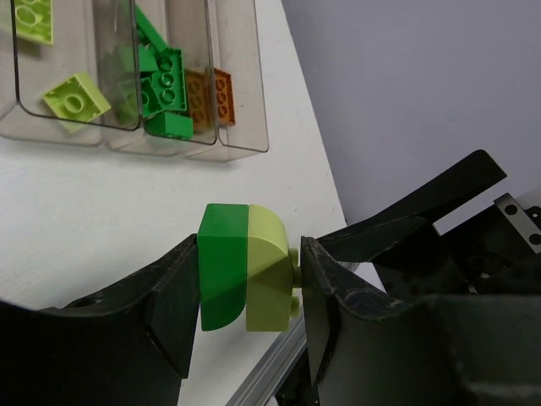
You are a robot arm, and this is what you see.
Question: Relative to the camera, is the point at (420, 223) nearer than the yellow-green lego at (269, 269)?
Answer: No

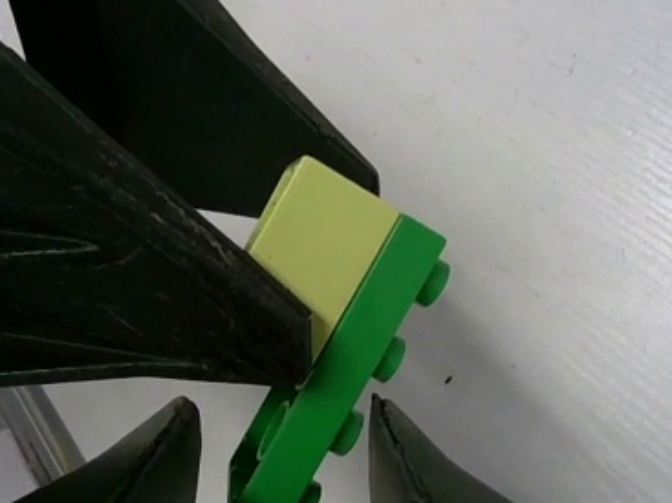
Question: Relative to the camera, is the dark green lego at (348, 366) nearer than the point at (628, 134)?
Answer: Yes

